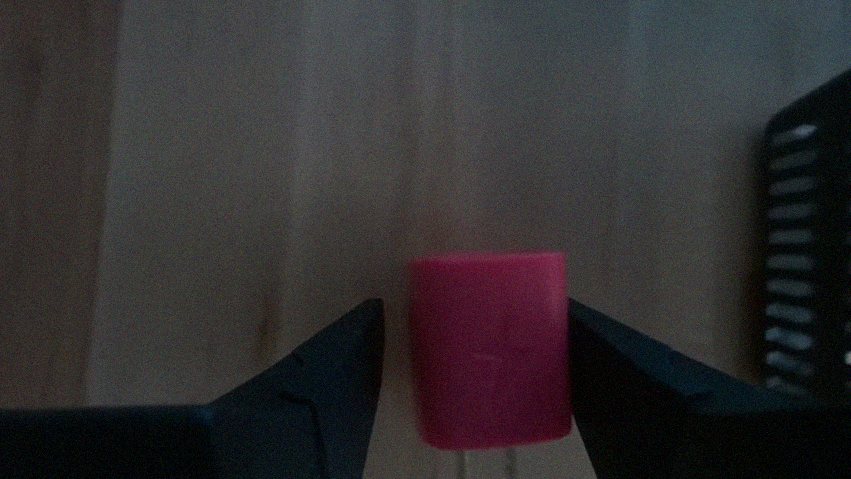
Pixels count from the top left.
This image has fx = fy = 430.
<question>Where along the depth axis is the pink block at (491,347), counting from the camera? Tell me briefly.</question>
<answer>3.3 inches.</answer>
